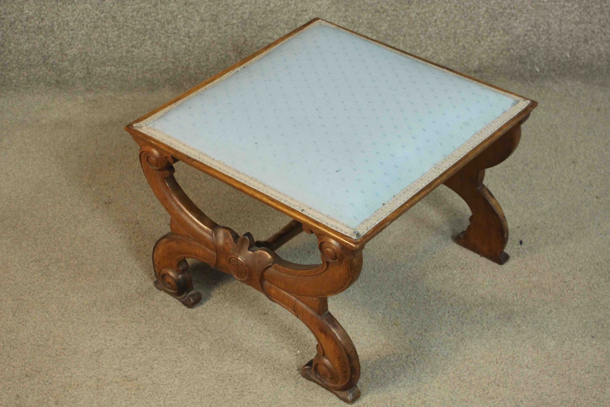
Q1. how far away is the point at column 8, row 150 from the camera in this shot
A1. 6.9 ft.

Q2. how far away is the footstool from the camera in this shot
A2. 5.0 ft.

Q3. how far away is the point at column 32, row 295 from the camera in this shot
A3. 5.9 ft.

